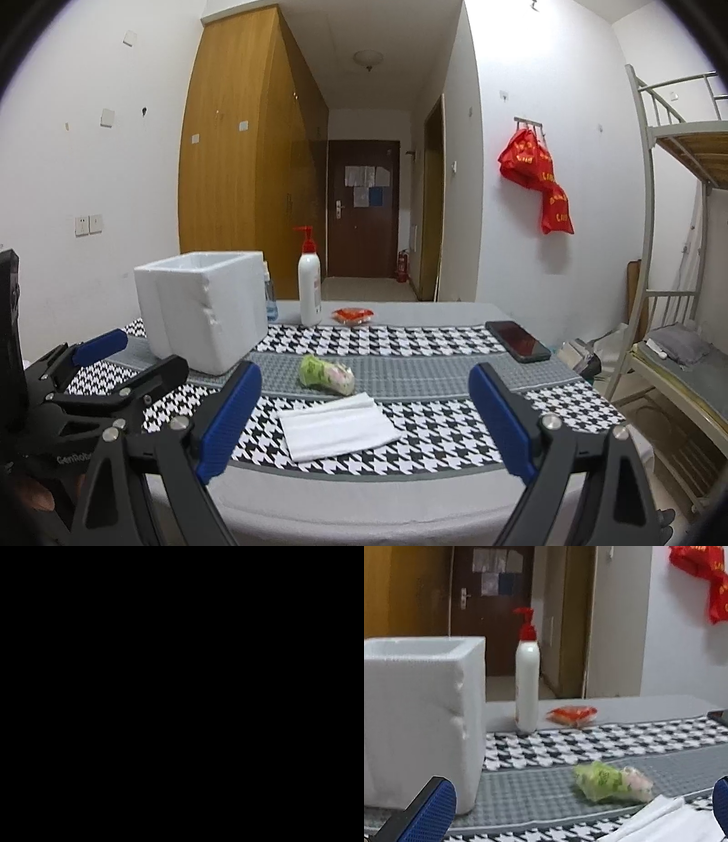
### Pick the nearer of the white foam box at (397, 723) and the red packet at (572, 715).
The white foam box

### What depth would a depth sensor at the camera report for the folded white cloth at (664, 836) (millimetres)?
Approximately 260 millimetres

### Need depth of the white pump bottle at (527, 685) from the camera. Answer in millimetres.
Approximately 494 millimetres

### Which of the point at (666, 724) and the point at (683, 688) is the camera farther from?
The point at (683, 688)

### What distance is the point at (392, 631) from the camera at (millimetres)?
Approximately 1413 millimetres

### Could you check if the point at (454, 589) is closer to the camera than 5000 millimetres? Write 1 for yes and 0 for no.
1

